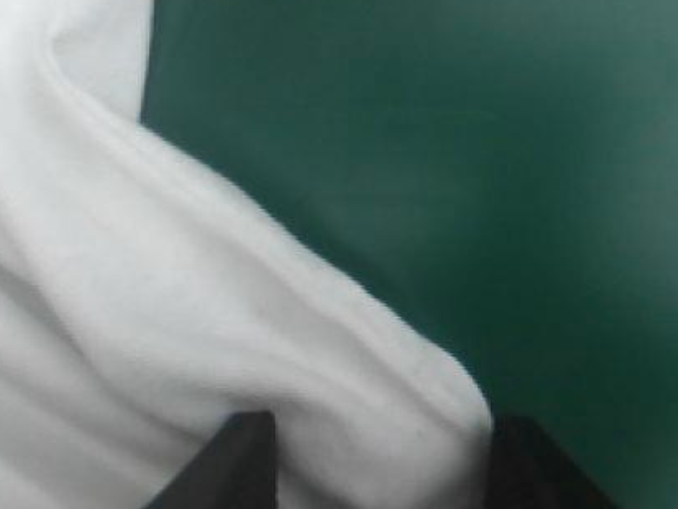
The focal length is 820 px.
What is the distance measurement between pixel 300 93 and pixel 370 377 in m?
0.044

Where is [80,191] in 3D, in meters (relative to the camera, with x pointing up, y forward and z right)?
(0.009, 0.120, -0.037)

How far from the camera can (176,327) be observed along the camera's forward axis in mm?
121

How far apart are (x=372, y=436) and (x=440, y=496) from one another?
0.049 feet

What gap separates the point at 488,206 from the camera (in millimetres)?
120

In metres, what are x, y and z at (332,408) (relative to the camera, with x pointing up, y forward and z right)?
(-0.023, 0.121, -0.001)

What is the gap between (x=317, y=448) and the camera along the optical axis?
0.404ft

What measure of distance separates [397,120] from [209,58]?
1.19 inches

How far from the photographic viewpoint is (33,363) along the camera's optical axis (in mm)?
130

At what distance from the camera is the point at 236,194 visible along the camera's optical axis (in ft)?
0.399

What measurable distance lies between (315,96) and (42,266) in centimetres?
4.7

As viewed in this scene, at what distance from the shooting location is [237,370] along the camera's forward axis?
0.396 feet

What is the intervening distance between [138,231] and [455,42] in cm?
5.3

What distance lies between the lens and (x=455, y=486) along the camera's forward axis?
124 millimetres

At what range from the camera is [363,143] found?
123mm

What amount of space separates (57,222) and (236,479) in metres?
0.048

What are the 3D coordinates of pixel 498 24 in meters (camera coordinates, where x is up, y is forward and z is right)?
(0.033, 0.116, 0.023)

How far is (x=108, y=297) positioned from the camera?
0.120 m
